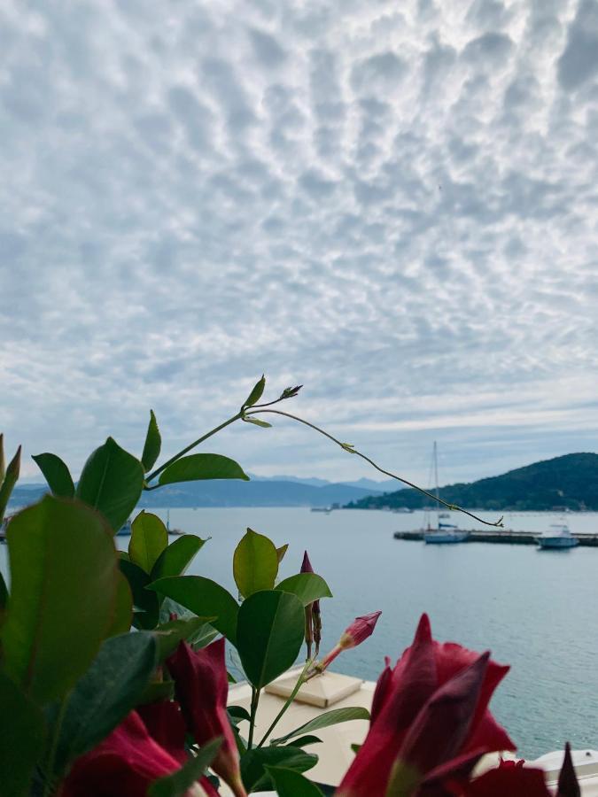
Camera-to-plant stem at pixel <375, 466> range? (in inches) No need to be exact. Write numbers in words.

Twenty-six inches.

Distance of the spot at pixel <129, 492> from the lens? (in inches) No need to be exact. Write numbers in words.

Twenty-five inches.

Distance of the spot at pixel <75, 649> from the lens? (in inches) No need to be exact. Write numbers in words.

Twenty-five inches.

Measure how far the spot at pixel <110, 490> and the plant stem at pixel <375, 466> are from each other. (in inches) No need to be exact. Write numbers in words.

Seven inches.

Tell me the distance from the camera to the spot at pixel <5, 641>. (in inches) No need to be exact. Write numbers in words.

Twenty-five inches.

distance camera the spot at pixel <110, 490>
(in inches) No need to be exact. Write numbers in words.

Twenty-five inches.

